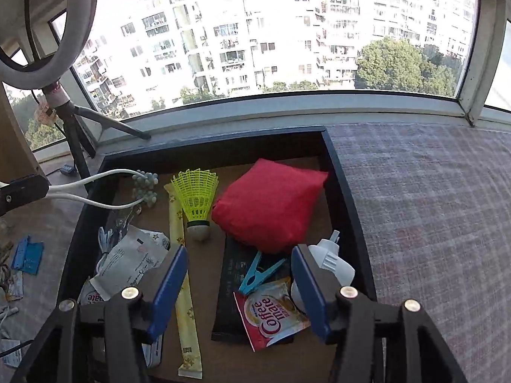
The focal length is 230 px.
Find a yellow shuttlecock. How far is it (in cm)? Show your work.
Pixel: (197, 201)
Edges: (186, 230), (196, 169)
Apparent size = √((196 − 186)² + (230 − 169)²) = 62 px
Actual size ≈ 7.1 cm
Depth = focal length × actual size / apparent size = 230 × 7.1 / 62 = 26.3 cm
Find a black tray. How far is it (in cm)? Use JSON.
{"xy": [336, 163], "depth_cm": 25.3}
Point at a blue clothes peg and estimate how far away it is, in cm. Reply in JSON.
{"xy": [255, 274], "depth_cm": 21.0}
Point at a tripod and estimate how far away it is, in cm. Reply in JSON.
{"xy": [69, 119], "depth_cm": 27.1}
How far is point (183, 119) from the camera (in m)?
0.414
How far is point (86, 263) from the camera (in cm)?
25.3
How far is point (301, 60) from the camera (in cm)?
34.6
